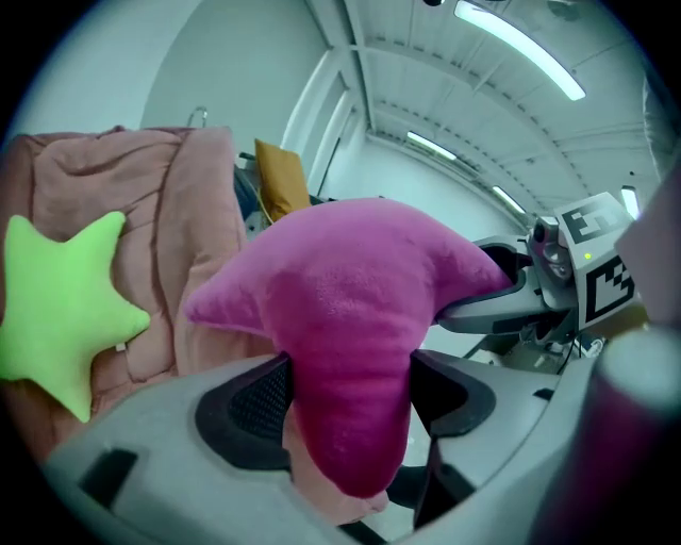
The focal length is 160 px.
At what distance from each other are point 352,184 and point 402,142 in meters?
1.822

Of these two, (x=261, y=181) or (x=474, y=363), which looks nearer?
(x=474, y=363)

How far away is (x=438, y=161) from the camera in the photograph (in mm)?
3343

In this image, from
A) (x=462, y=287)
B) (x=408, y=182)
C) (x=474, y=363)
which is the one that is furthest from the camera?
(x=408, y=182)

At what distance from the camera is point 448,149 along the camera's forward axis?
275.1 centimetres

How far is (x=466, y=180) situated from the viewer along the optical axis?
3.410 metres

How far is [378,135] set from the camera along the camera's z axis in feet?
11.281

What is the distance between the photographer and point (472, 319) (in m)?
0.108

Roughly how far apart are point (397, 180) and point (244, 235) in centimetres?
483.3

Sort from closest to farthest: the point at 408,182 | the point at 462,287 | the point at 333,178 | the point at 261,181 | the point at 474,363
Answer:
the point at 474,363, the point at 462,287, the point at 261,181, the point at 333,178, the point at 408,182

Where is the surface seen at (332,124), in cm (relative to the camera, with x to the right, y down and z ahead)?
(-21.9, -246.7, 209.2)

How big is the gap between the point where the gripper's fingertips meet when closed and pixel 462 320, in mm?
91

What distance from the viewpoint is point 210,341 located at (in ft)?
0.508

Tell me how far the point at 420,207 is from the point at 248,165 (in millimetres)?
4674

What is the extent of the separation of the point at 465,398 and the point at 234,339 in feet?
0.718

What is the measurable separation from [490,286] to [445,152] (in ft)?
13.905

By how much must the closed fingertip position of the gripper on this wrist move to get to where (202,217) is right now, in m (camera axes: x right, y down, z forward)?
(-0.235, -0.142, 0.089)

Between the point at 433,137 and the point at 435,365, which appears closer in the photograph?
the point at 435,365

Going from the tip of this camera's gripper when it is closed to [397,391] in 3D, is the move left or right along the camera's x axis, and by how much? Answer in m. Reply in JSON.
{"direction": "right", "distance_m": 0.019}

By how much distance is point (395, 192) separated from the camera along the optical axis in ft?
13.719

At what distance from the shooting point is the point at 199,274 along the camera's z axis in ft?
0.619

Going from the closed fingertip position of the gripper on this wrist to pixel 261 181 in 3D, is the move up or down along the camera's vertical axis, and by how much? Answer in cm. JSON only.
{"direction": "up", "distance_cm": 48.4}

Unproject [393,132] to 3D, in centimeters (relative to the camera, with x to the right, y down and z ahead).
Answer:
(123.5, -367.8, 332.4)

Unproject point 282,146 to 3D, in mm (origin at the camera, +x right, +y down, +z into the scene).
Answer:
(-745, -1497, 1538)

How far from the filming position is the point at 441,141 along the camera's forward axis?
250.0 cm

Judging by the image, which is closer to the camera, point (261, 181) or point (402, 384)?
point (402, 384)

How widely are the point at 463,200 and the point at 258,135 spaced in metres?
5.119
